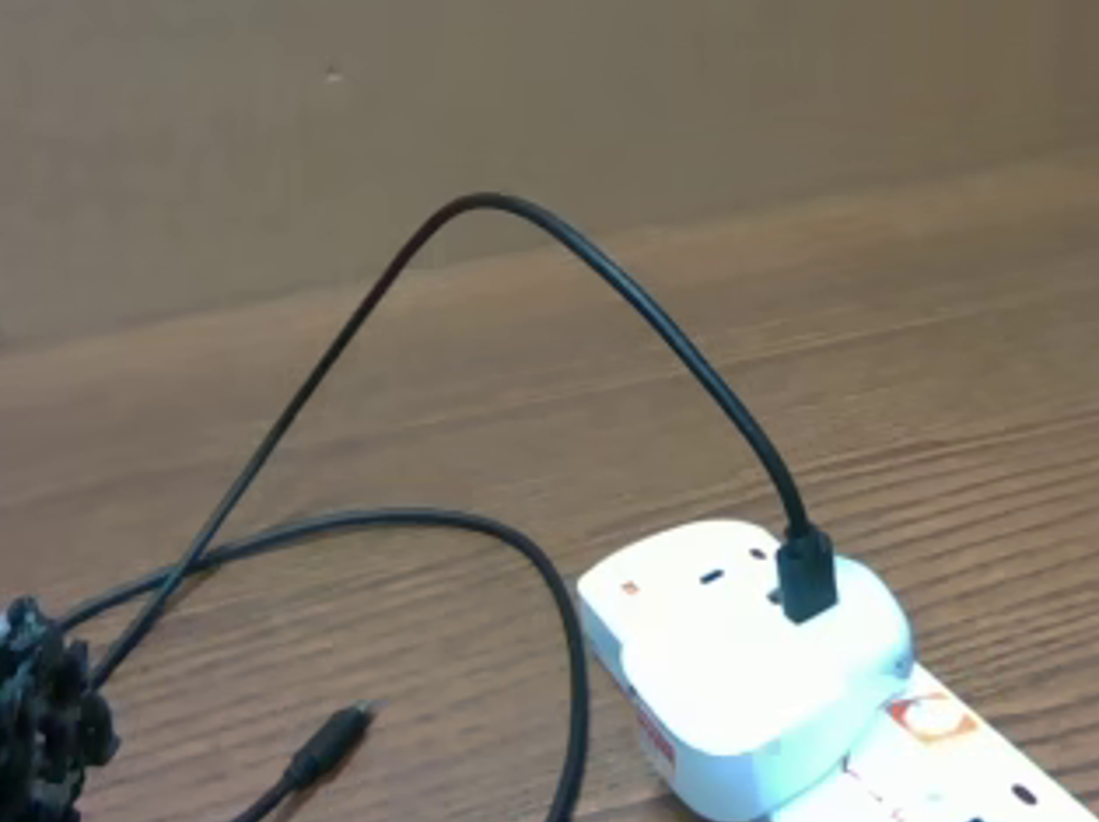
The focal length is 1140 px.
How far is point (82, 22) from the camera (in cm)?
54.7
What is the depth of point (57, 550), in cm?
42.5
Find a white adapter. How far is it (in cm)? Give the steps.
Pixel: (757, 690)
Edge pixels: (637, 711), (883, 585)
Size in pixels = √((883 - 637)² + (711 - 585)²) = 276 px
Actual size ≈ 6.8 cm
Distance = focal length × actual size / size in pixels = 1140 × 6.8 / 276 = 28.1 cm
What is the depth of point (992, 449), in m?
0.428
